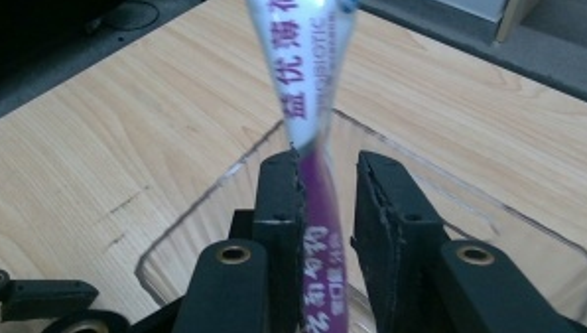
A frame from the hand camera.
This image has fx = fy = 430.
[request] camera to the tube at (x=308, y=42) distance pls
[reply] 4.6 inches
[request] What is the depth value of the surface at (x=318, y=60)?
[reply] 4.4 inches
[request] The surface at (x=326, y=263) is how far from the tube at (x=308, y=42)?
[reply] 2.9 inches
